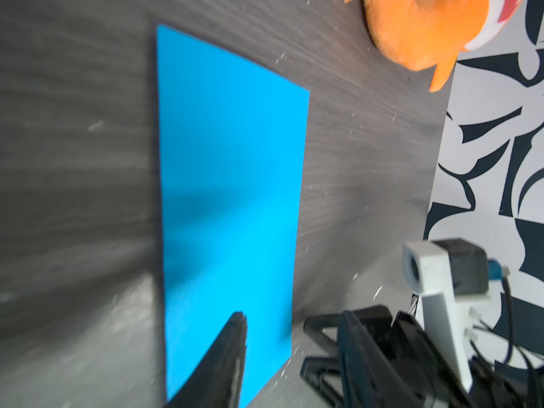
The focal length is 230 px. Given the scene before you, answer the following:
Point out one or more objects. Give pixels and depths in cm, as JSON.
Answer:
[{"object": "paper", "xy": [231, 177], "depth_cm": 12.7}]

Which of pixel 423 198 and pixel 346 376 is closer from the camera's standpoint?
pixel 346 376

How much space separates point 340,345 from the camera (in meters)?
0.091

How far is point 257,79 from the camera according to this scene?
0.125 m

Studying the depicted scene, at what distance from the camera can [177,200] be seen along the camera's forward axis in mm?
109

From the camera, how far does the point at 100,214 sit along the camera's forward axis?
0.091 m

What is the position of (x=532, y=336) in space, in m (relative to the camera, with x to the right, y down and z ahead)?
(0.578, 0.277, 0.471)

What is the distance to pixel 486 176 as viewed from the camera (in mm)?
491

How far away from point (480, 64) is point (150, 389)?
0.749 metres

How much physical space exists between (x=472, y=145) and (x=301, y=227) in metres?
0.573

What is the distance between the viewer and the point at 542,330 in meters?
0.460

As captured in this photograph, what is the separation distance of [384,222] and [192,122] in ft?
0.977

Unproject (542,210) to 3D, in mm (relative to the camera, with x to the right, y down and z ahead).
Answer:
(572, 15, 437)

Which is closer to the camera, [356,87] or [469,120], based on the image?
[356,87]

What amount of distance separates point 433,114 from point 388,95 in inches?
9.45

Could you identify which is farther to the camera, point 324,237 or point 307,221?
point 324,237

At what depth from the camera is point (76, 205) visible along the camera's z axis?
86 mm

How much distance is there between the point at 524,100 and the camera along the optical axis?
0.435 metres
